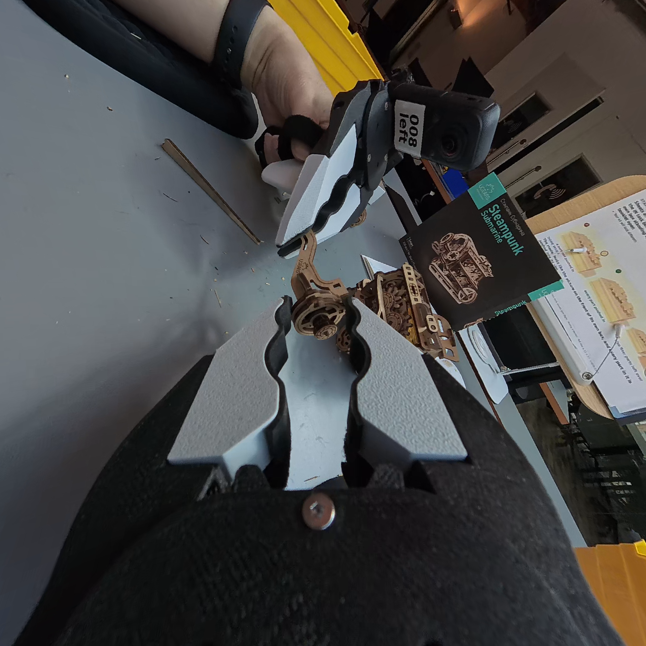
**Distance of point 431,290 from the lens? Answer in meters. No need to be exact.**
0.47 meters.

**How far back from the lens is point 601,356? Answer in meters. No need to be exact.**
0.40 meters.

**How far is point 317,295 away from point 31,168? Answer in meters. No need to be exact.**
0.16 meters.

**How much farther away does point 523,25 sit than point 31,168? Answer in meters. No need to be exact.**
3.72 meters.

